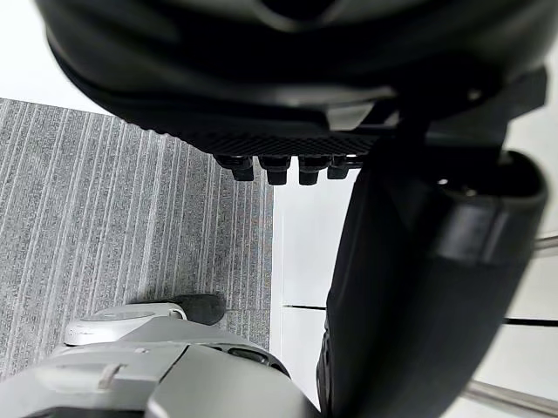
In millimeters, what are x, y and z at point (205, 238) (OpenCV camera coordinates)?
(-207, 39, 619)

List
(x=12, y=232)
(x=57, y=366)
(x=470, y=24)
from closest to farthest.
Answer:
(x=470, y=24) → (x=57, y=366) → (x=12, y=232)

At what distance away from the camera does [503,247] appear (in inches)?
1.76

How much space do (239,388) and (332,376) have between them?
0.03 m

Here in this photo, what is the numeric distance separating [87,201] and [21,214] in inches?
4.59

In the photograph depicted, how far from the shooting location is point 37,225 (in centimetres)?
52.1

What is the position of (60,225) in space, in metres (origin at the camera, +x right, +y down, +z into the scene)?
(-0.477, 0.007, 0.534)

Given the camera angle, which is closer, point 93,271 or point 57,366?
point 57,366

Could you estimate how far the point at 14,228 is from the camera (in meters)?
0.51

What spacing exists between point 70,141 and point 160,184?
0.679 ft

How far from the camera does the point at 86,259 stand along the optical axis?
0.54m

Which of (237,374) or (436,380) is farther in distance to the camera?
(237,374)

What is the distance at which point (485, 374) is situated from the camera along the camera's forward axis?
147mm

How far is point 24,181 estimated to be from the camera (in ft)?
1.74

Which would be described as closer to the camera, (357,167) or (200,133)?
(200,133)

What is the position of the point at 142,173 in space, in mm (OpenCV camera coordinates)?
(-350, -113, 609)

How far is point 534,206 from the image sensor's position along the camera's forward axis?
0.05 metres

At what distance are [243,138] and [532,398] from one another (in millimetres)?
168

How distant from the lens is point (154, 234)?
23.08 inches

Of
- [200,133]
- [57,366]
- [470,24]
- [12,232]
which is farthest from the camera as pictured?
[12,232]

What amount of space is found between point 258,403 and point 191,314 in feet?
1.73

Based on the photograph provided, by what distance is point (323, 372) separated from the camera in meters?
0.08

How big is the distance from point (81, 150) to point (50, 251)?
0.23 metres
